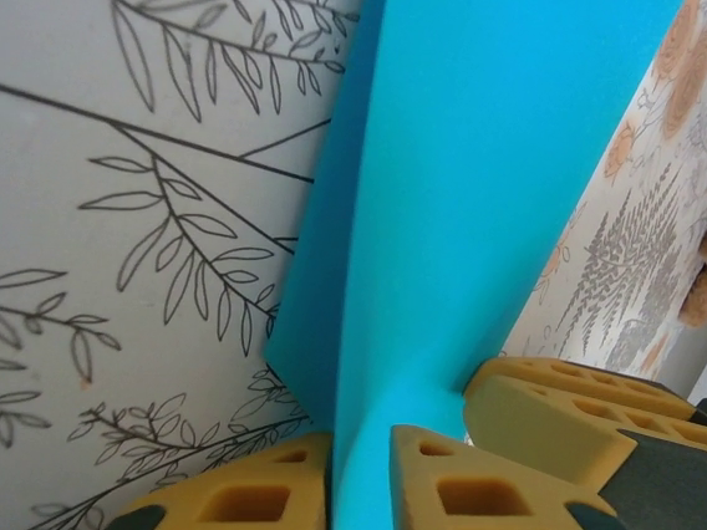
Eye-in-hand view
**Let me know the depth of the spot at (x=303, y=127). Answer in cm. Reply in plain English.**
6.7 centimeters from the camera.

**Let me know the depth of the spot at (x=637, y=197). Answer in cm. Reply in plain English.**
20.0 centimeters from the camera.

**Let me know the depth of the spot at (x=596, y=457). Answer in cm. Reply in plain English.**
10.6 centimeters from the camera.

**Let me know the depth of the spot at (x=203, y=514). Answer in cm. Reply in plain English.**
6.4 centimeters from the camera.

